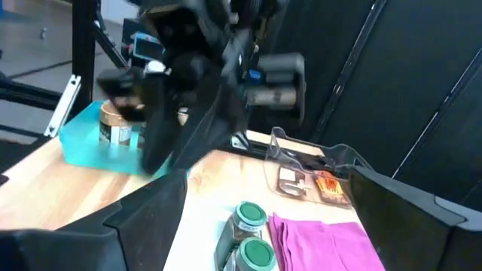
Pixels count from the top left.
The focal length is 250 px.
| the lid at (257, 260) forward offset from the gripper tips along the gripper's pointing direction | 10.4 centimetres |
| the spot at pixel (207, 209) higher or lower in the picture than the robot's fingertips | Lower |
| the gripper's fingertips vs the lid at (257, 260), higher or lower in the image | Higher |
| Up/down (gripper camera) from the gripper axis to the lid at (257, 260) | Down |
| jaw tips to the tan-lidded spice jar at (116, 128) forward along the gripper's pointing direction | 34.4 centimetres |
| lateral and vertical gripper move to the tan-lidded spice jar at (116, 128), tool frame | Left by 25.0 centimetres; down by 9.0 centimetres |
